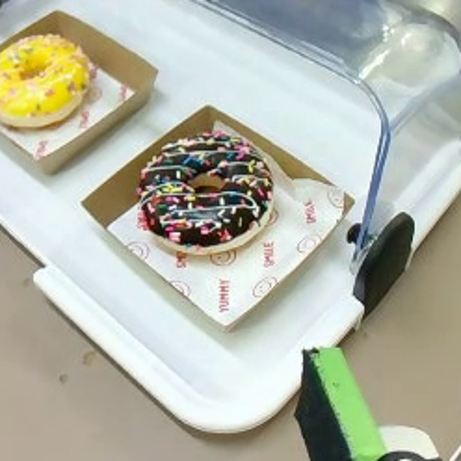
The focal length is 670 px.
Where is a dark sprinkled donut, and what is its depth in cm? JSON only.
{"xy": [205, 192], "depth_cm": 45.2}
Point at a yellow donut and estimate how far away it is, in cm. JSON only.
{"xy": [39, 77], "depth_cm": 54.9}
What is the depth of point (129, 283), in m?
0.46
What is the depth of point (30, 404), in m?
0.41
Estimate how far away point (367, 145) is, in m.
0.51
